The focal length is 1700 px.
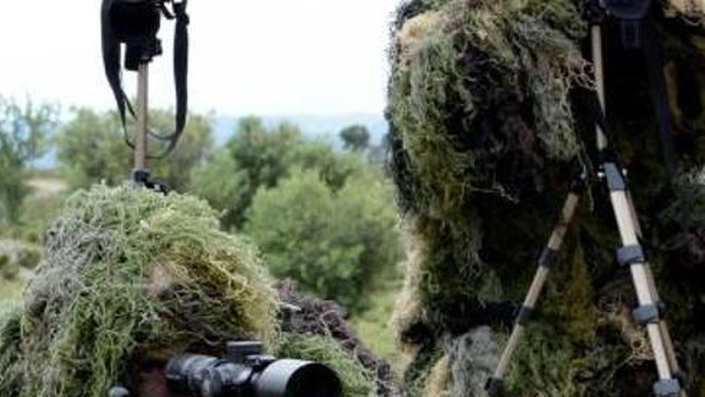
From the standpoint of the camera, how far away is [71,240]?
5.10 m

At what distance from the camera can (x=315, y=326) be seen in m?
5.48

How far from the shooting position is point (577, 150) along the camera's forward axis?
7891mm

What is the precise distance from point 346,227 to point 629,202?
9.42 metres

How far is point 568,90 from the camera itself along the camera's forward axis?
7799 millimetres

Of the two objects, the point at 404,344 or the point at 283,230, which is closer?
the point at 404,344

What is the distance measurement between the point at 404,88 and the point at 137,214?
322 cm

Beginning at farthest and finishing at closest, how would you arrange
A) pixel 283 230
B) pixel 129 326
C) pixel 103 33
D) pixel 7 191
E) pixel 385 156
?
pixel 7 191
pixel 283 230
pixel 385 156
pixel 103 33
pixel 129 326

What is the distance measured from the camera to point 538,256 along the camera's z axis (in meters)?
8.37

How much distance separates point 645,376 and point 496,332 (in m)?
0.76

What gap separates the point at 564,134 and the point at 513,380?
1268 mm

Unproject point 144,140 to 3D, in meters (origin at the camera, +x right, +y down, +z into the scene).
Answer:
(-0.85, -0.24, 6.99)

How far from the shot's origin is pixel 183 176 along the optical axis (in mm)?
22535

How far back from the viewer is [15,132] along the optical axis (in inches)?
1332

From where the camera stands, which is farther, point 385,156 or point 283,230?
point 283,230

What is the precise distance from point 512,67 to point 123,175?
619 inches

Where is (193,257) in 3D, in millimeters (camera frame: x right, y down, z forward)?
(-452, 168, 4888)

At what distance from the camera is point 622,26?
759cm

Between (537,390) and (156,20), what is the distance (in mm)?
2607

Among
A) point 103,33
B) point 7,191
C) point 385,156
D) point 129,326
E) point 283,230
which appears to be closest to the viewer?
point 129,326

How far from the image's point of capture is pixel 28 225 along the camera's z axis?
3302 centimetres

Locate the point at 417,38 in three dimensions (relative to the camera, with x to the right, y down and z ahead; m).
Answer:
(0.31, -0.75, 7.98)

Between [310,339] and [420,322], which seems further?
[420,322]
